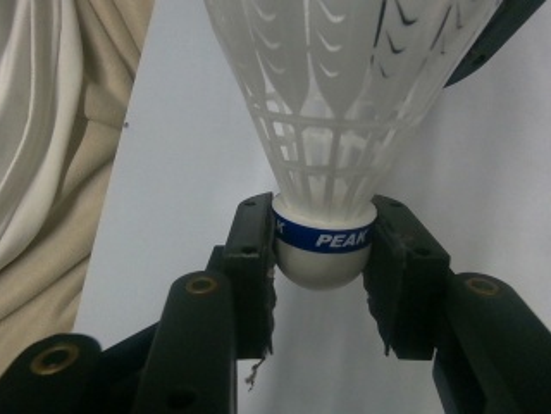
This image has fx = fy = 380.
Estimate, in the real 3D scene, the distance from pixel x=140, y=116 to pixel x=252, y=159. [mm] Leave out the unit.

57

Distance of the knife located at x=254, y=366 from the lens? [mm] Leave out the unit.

no knife visible

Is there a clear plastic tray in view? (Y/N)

N

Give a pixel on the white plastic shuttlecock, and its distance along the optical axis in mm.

x=331, y=104, 59 mm

